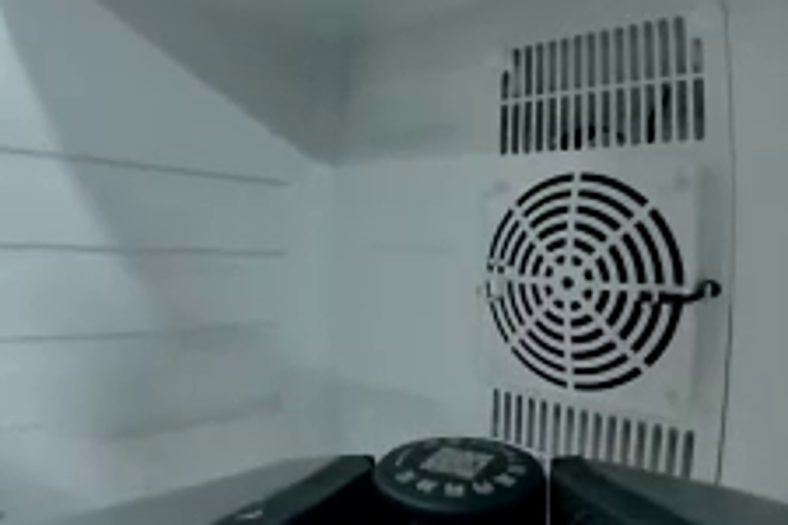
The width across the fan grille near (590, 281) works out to 8.4 centimeters.
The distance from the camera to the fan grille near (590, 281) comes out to 19.4 centimeters.
